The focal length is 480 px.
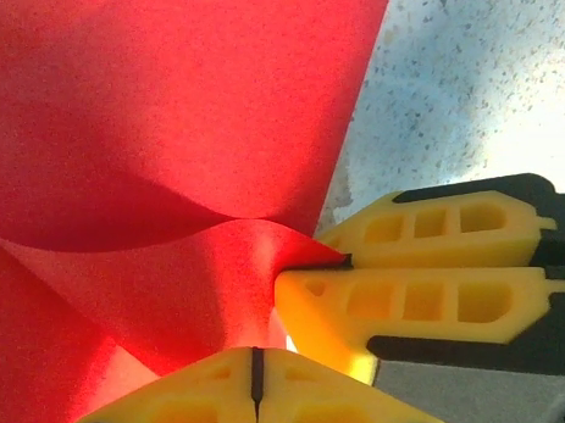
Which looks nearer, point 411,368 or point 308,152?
point 411,368

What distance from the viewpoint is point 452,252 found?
11.2 centimetres

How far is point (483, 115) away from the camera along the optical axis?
18.8cm

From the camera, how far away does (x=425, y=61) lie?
0.147 m

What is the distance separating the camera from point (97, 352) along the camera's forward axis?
0.319 feet

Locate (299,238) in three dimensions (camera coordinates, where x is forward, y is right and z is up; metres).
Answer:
(0.117, 0.004, -0.007)

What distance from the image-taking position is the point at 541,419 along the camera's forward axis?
90mm

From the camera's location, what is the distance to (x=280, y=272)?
12.4 centimetres

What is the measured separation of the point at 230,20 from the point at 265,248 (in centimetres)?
5.3

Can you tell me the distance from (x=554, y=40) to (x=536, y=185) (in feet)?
0.411

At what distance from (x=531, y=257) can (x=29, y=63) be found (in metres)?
0.106

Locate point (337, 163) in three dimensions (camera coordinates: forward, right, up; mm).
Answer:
(135, 15, 13)

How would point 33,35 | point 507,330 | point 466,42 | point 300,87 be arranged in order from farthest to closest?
point 466,42
point 300,87
point 507,330
point 33,35

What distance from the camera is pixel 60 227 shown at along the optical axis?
8.3cm

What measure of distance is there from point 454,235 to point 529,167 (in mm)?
156

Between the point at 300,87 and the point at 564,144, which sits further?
the point at 564,144

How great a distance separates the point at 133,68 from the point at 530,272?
0.087 meters

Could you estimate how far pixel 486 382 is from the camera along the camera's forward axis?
88 mm

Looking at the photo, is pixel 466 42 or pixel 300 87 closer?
pixel 300 87

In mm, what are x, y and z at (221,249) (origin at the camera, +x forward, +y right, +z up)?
(110, -14, -9)

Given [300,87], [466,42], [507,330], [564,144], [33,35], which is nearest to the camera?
[33,35]

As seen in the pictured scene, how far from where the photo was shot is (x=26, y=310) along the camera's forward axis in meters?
0.083

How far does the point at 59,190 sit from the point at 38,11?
29 mm
